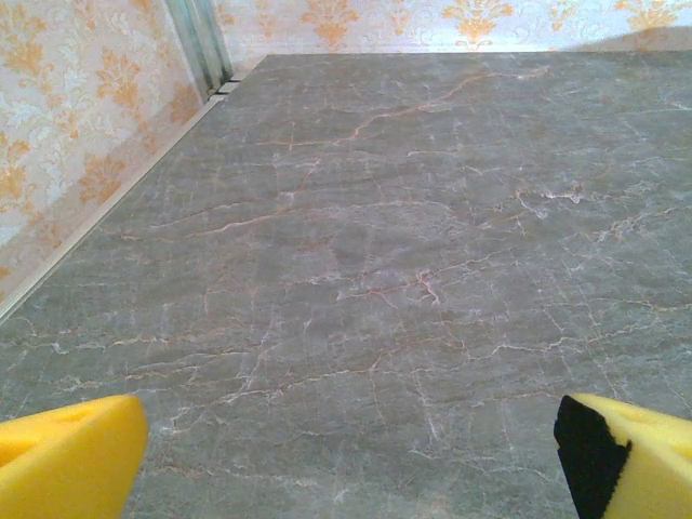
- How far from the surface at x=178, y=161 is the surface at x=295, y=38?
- 21.3 cm
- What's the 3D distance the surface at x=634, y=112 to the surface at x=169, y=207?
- 33.5 cm
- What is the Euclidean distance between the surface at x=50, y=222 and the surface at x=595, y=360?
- 38.7 cm
